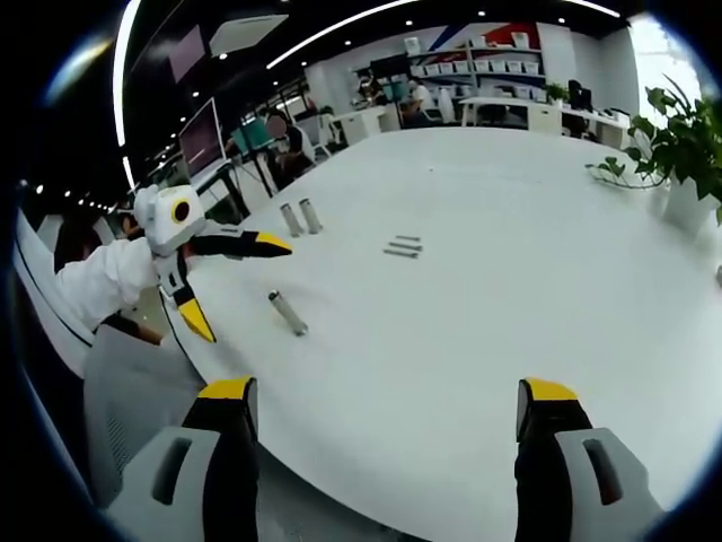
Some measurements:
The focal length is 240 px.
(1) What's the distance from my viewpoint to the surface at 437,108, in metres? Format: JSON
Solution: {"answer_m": 3.432}
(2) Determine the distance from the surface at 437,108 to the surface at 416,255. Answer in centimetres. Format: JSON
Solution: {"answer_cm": 445.3}
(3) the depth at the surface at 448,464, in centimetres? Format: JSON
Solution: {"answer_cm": 13.2}
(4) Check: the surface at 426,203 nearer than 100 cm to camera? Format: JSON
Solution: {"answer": true}
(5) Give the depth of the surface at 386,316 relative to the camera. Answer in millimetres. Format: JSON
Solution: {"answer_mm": 250}
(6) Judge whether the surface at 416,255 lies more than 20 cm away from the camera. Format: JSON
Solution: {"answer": true}
